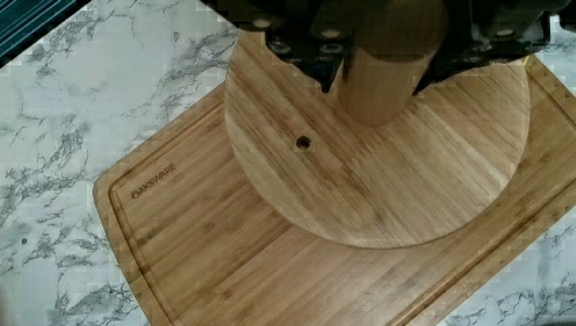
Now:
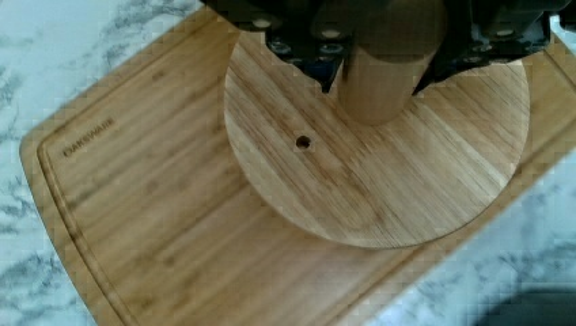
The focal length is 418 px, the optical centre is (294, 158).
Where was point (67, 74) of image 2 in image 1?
[130, 121]
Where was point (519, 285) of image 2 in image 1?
[536, 319]
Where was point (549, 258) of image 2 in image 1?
[564, 294]
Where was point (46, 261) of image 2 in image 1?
[117, 290]
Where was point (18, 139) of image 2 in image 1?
[89, 180]
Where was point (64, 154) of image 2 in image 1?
[132, 195]
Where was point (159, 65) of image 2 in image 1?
[213, 116]
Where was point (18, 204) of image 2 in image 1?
[91, 239]
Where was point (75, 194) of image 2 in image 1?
[143, 232]
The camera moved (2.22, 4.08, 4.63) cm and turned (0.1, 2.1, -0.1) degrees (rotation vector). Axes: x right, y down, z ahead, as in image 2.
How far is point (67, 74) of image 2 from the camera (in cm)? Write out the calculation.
Match in image 1: (130, 121)
Lens distortion: small
Corrected for the turn = (130, 121) rotated by (-0.1, -2.1, 0.1) degrees = (112, 121)
Shift in y = 121 - 74 = 47 px
Pixels from centre = 121 - 158 = -37 px
Depth = (focal length * move down - pixels from centre * move ahead) / shift = (418 * 4.08 - (-37) * 4.63) / 47 = (1705.44 - (-171.31)) / 47 = 1876.75 / 47 = 39.9 cm
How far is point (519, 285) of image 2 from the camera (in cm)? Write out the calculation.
Match in image 1: (536, 319)
Lens distortion: small
Corrected for the turn = (536, 319) rotated by (-0.1, -2.1, 0.1) degrees = (516, 317)
Shift in y = 317 - 285 = 32 px
Pixels from centre = 317 - 158 = 159 px
Depth = (focal length * move down - pixels from centre * move ahead) / shift = (418 * 4.08 - 159 * 4.63) / 32 = (1705.44 - 736.17) / 32 = 969.27 / 32 = 30.3 cm
